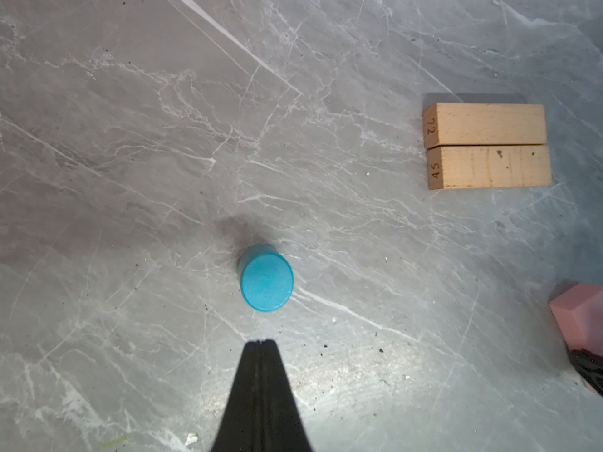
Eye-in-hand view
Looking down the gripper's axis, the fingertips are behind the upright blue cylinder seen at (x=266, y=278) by 60mm.
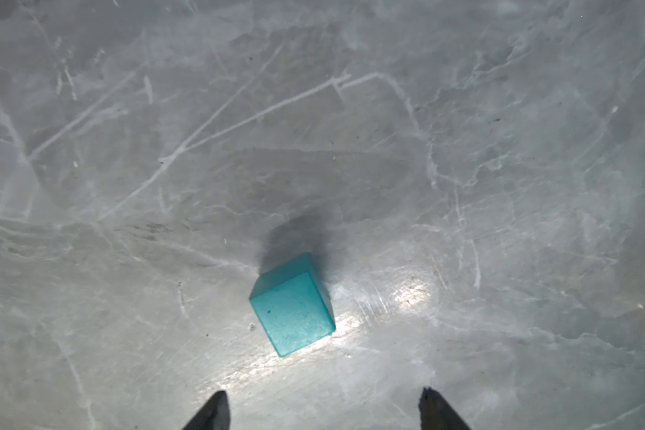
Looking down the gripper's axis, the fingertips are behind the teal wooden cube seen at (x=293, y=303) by 41mm.
